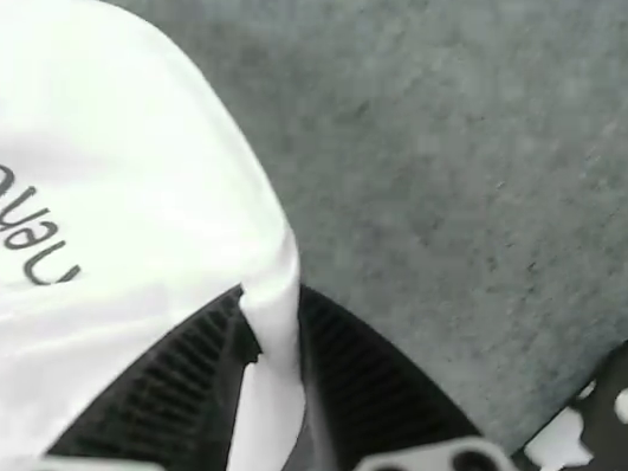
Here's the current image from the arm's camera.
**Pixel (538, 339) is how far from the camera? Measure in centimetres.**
Its depth is about 19 cm.

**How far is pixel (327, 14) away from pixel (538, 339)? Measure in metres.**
I'd say 0.13 m.

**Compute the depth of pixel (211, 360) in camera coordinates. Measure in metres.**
Close to 0.10 m.

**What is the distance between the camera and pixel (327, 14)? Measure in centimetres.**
Approximately 16 cm.

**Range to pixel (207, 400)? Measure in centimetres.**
Pixel (207, 400) sits about 9 cm away.

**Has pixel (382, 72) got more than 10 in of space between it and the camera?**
No.

